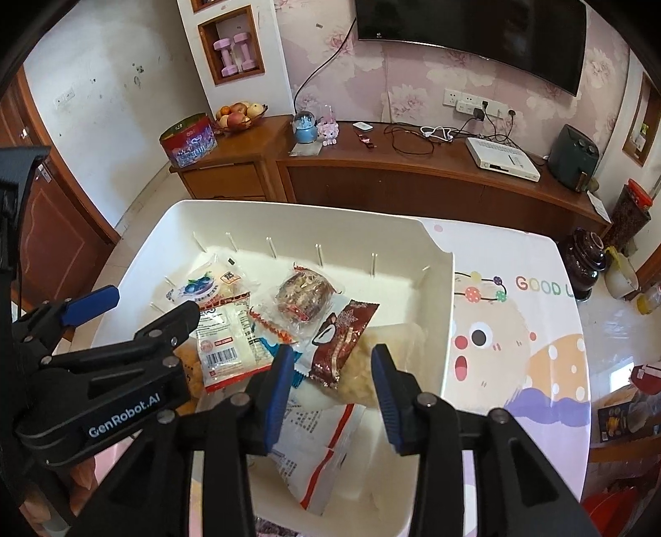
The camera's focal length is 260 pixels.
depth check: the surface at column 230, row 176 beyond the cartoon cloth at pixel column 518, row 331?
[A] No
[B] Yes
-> B
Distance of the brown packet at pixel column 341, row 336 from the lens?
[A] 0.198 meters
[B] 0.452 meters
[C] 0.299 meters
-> A
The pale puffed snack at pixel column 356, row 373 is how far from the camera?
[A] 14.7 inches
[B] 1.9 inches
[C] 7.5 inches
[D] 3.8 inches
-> C
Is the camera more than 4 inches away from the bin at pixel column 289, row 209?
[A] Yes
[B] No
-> A
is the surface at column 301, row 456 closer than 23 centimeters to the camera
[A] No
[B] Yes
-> B
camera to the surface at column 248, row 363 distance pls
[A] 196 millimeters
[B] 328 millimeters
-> A
